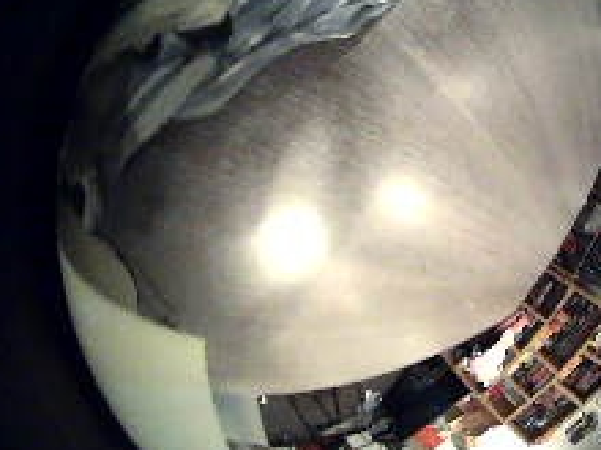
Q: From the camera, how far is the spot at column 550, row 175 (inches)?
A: Approximately 4.2 inches.
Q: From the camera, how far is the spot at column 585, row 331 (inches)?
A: Approximately 15.1 inches.
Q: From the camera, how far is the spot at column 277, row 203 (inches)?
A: Approximately 4.4 inches.
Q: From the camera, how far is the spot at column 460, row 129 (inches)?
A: Approximately 3.6 inches.
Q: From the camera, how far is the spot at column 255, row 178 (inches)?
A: Approximately 4.1 inches.
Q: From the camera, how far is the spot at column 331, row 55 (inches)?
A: Approximately 3.1 inches.
